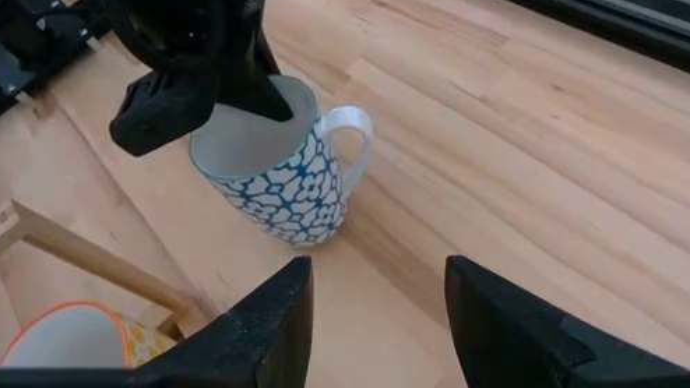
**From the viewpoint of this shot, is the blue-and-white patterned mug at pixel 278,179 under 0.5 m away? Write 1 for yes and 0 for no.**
1

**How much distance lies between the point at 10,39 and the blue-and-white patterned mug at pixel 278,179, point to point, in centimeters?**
48 cm

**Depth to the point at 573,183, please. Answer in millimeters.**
330 mm

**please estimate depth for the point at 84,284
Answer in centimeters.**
40 cm

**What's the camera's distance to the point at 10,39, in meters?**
0.53 m

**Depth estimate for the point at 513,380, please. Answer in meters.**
0.07 m

